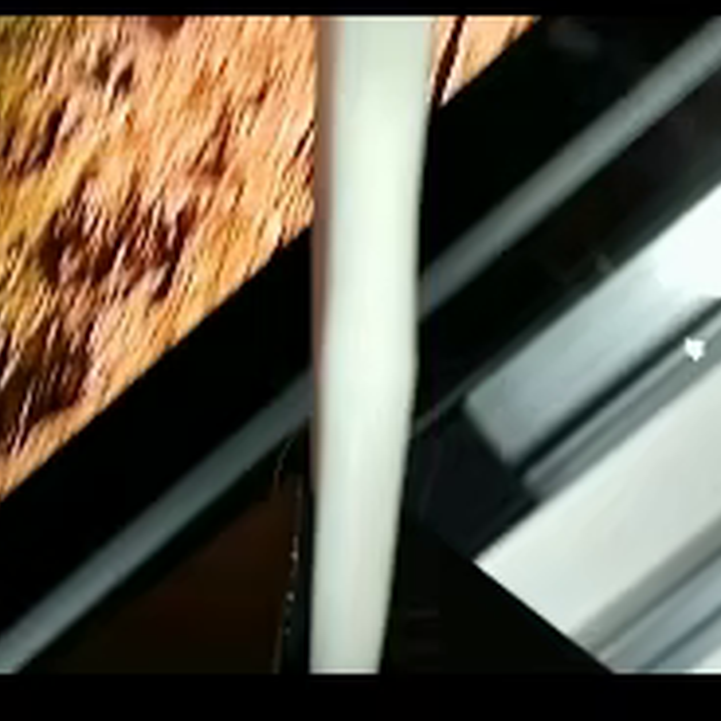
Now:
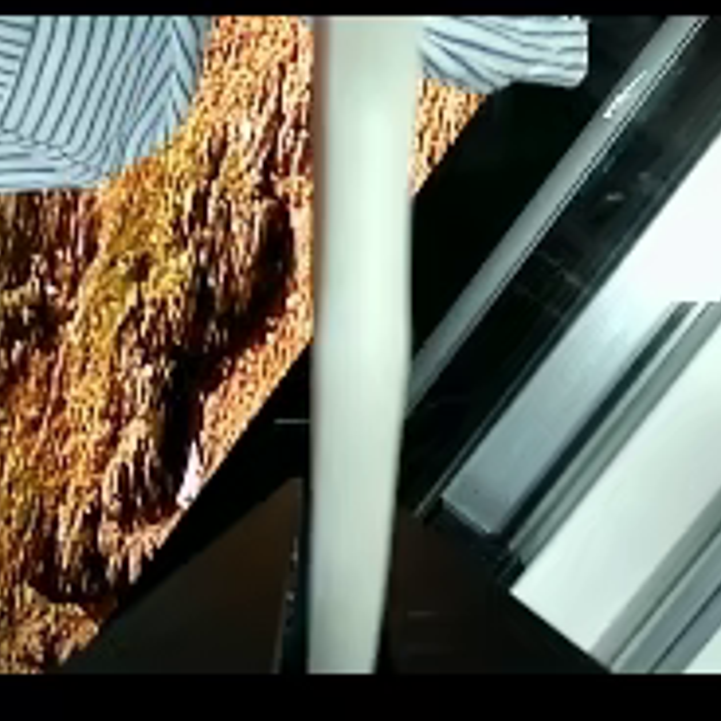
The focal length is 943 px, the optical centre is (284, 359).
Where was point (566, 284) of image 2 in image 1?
[661, 183]
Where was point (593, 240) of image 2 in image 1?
[706, 140]
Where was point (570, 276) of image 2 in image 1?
[668, 175]
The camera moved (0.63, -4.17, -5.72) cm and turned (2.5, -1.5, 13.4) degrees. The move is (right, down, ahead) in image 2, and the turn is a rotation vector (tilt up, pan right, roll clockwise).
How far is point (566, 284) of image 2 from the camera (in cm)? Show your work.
Same point in image 1: (661, 183)
Lens distortion: small
With the camera's turn undone = (661, 183) rotated by (-2.5, 1.5, -13.4) degrees = (640, 138)
Parallax in y = 138 - 284 = -146 px
Pixels from centre = 138 - 359 = -221 px
Depth = (focal length · move down - pixels from centre · move ahead) / parallax = (943 · (-4.17) - (-221) · (-5.72)) / (-146) = (-3932.31 - 1264.12) / (-146) = -5196.43 / (-146) = 35.6 cm
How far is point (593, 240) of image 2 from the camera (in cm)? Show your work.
Same point in image 1: (706, 140)
Lens distortion: small
With the camera's turn undone = (706, 140) rotated by (-2.5, 1.5, -13.4) degrees = (673, 86)
Parallax in y = 86 - 240 = -154 px
Pixels from centre = 86 - 359 = -273 px
Depth = (focal length · move down - pixels from centre · move ahead) / parallax = (943 · (-4.17) - (-273) · (-5.72)) / (-154) = (-3932.31 - 1561.56) / (-154) = -5493.87 / (-154) = 35.7 cm
